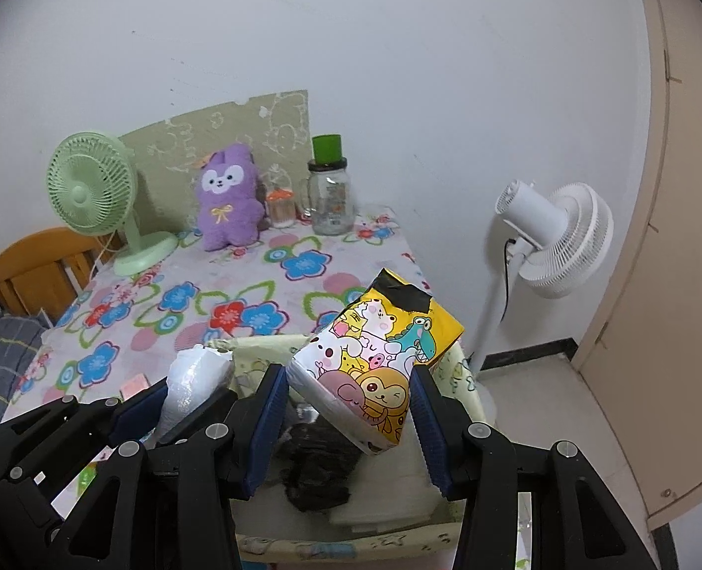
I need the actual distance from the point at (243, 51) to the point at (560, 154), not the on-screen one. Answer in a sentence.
distance from the point at (243, 51) to the point at (560, 154) is roughly 31.6 inches

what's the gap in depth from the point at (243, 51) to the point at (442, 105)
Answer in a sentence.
Taking the point at (243, 51) as the reference, the point at (442, 105) is farther away by 4.1 inches.

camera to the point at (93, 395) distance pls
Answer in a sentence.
The point at (93, 395) has a depth from the camera of 10.8 inches.

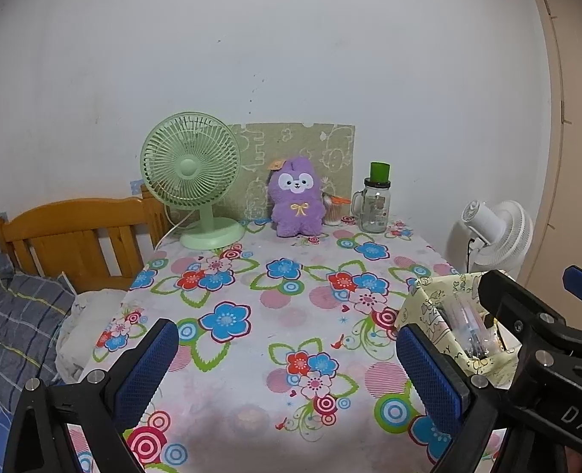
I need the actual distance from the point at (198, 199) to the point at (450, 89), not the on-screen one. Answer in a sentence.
distance from the point at (198, 199) to the point at (450, 89) is roughly 33.7 inches

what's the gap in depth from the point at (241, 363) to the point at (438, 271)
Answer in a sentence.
Taking the point at (241, 363) as the reference, the point at (438, 271) is farther away by 7.7 inches.

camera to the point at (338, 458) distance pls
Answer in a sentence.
The point at (338, 458) has a depth from the camera of 7.5 inches.

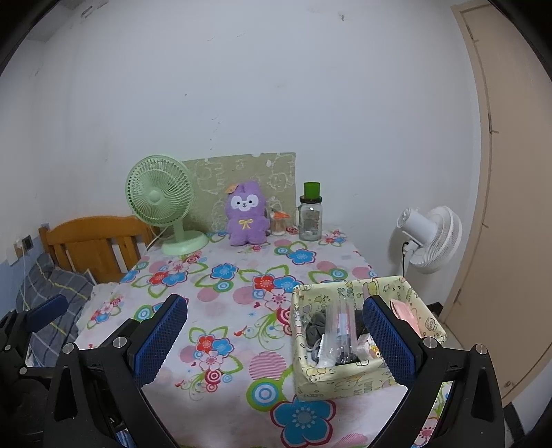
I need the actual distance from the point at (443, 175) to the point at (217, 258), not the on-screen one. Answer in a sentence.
distance from the point at (443, 175) to the point at (217, 258) is roughly 41.3 inches

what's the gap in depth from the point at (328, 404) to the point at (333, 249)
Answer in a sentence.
Taking the point at (328, 404) as the reference, the point at (333, 249) is farther away by 16.1 inches.

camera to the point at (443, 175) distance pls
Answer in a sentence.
The point at (443, 175) has a depth from the camera of 29.4 inches.

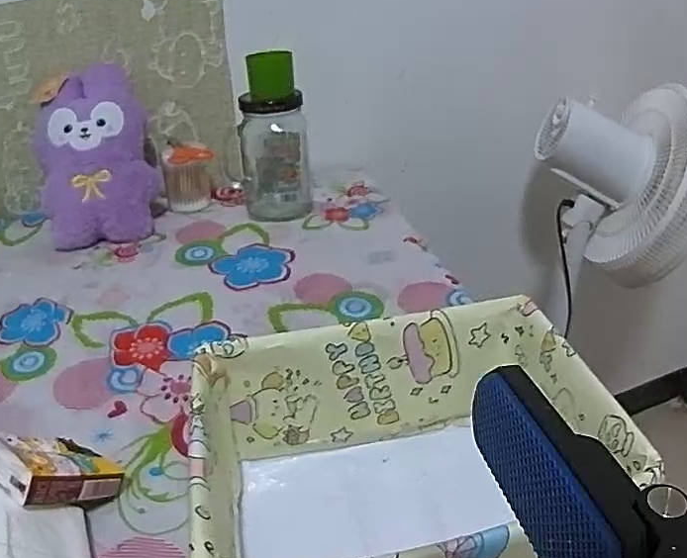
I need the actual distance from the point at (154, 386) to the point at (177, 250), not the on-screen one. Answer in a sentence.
distance from the point at (154, 386) to the point at (177, 250) is roughly 9.0 inches

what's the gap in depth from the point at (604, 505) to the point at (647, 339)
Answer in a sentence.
Taking the point at (604, 505) as the reference, the point at (647, 339) is farther away by 44.7 inches.

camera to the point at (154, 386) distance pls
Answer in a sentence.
The point at (154, 386) has a depth from the camera of 17.2 inches.

